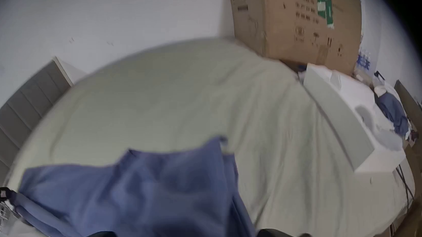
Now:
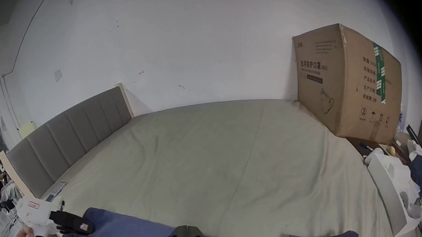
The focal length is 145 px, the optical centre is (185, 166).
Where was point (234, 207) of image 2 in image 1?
[105, 134]
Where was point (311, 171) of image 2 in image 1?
[205, 86]
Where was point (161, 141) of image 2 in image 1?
[80, 98]
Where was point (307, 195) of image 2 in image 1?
[186, 108]
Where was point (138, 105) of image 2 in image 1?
[74, 72]
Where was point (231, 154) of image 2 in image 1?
[127, 89]
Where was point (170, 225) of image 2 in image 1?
[60, 164]
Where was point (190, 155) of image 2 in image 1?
[94, 102]
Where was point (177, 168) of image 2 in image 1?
[80, 116]
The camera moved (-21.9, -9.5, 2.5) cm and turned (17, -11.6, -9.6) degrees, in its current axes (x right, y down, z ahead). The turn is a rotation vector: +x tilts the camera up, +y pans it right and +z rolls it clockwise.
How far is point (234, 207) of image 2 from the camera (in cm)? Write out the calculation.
Match in image 1: (105, 134)
Lens distortion: too large to triangulate
Estimated depth ≈ 30.5 cm
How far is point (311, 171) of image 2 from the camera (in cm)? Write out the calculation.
Match in image 1: (205, 86)
Lens distortion: too large to triangulate
Estimated depth ≈ 30.9 cm
